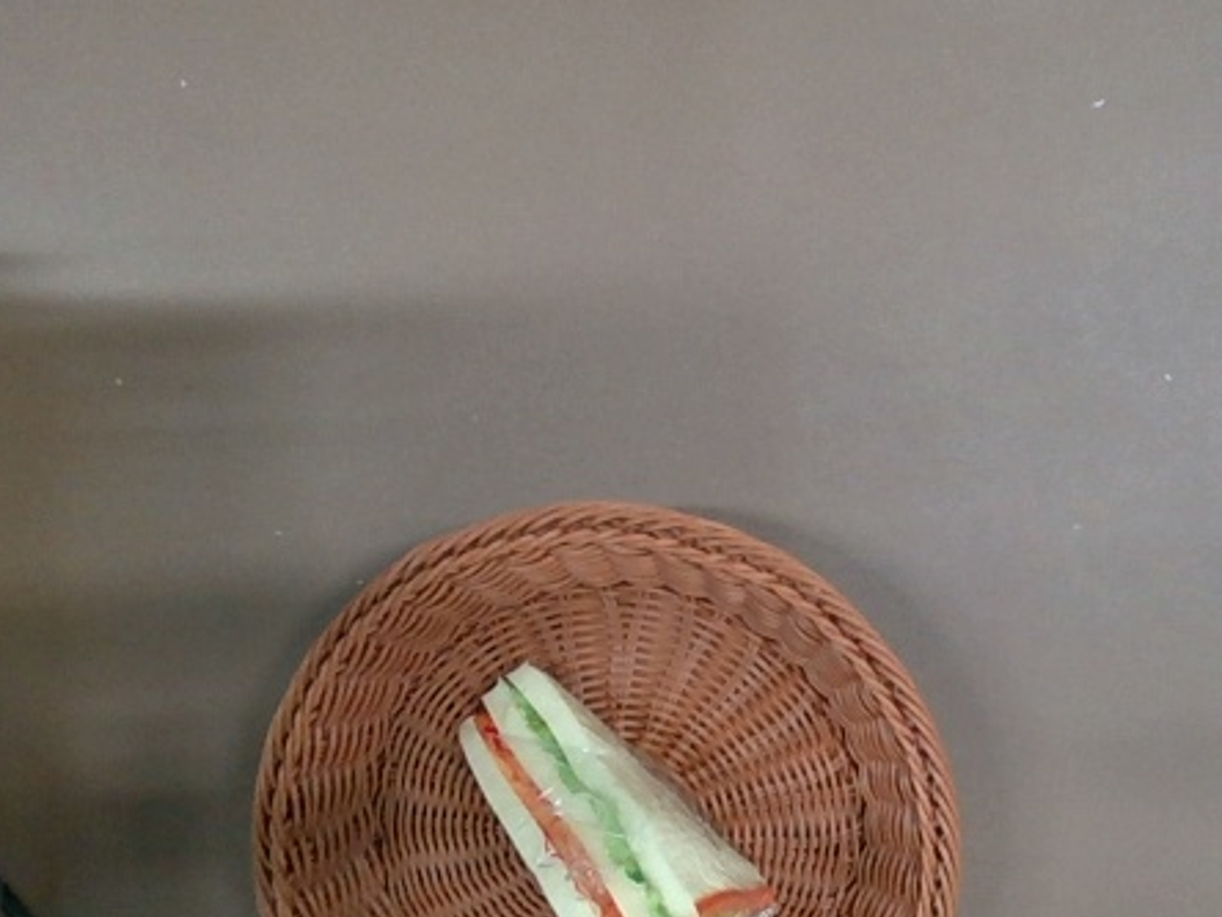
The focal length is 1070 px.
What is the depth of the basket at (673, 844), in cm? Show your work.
True size ≈ 28.9 cm
Edge pixels: (257, 844), (956, 844)
Apparent size = 956 - 257 = 699 px
Distance = focal length * true size / apparent size = 1070 * 28.9 / 699 = 44.2 cm
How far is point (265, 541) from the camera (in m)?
0.48
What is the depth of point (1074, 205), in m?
0.46
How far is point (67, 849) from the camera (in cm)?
49.4
